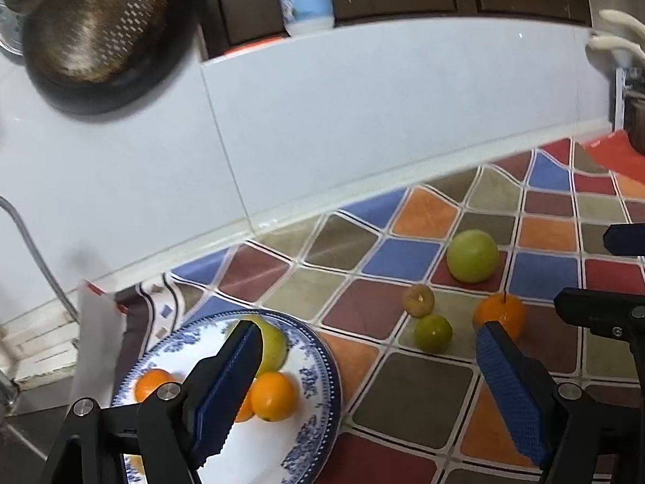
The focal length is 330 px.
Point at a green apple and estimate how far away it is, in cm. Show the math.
Location: (472, 257)
Edges: (466, 230), (478, 283)
Size in pixels = √((478 − 466)² + (283 − 230)²) = 54 px
Real size ≈ 5.1 cm
Distance from the camera = focal length × real size / size in pixels = 330 × 5.1 / 54 = 31.2 cm
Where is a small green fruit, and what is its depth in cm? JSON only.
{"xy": [433, 333], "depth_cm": 23.6}
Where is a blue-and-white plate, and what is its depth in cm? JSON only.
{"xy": [319, 405], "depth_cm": 20.7}
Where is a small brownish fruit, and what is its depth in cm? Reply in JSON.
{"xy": [418, 300], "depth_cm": 26.8}
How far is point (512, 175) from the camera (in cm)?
43.9
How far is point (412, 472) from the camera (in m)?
0.164
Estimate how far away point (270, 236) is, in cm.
36.9
